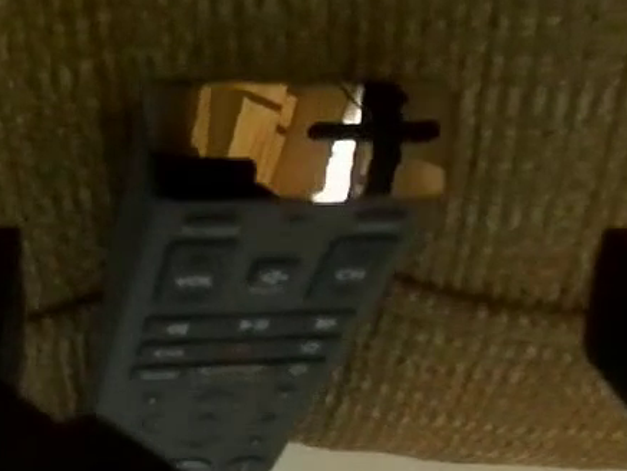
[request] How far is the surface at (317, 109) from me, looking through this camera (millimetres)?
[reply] Somewhere near 151 millimetres.
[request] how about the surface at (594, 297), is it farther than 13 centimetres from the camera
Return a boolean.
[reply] True
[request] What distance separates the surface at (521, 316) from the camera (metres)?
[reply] 0.215 metres or so.
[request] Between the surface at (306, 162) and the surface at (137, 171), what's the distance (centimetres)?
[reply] Roughly 2.5 centimetres in a straight line.
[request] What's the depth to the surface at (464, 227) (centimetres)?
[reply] Maybe 19.8 centimetres.
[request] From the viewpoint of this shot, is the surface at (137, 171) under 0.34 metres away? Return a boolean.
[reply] True
